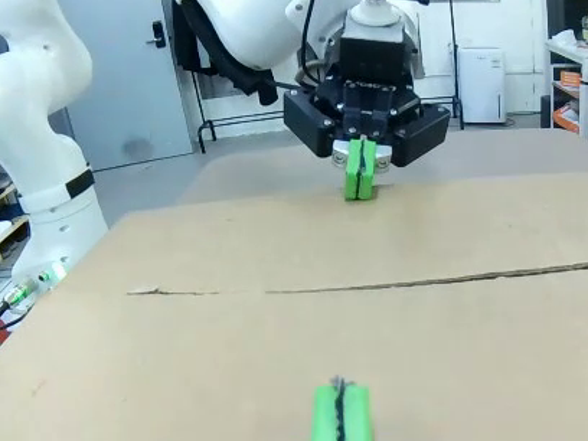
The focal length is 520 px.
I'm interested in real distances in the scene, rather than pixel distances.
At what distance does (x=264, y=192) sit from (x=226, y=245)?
13.95 inches

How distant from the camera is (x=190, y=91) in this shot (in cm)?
406.3

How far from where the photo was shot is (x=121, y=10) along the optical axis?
3.632 metres

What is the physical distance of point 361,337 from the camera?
0.658 ft

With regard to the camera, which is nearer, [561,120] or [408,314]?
[408,314]

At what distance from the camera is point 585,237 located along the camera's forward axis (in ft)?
0.803

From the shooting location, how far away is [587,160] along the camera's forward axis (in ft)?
1.984

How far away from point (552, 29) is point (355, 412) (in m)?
4.235

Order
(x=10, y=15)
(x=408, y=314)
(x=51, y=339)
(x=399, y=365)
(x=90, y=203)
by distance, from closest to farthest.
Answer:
1. (x=399, y=365)
2. (x=408, y=314)
3. (x=51, y=339)
4. (x=10, y=15)
5. (x=90, y=203)

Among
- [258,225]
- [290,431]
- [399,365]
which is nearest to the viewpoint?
[290,431]

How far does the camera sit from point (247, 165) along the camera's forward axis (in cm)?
76.7

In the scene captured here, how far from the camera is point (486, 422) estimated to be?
0.149m

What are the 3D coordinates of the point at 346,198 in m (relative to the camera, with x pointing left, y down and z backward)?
(-0.034, -0.015, -0.332)

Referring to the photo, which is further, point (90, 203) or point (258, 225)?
point (90, 203)

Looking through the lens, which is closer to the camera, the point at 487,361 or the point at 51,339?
the point at 487,361

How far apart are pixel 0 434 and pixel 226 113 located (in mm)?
4152

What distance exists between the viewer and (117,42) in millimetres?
3741

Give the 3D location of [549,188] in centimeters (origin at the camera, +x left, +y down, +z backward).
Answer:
(-16.6, -2.4, -30.7)

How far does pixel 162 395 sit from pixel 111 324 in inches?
2.63

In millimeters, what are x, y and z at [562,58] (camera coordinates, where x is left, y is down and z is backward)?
(-1799, -1142, -3048)

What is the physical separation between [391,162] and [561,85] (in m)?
2.860

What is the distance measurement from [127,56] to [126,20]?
11.44 inches

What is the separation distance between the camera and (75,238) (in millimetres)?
691
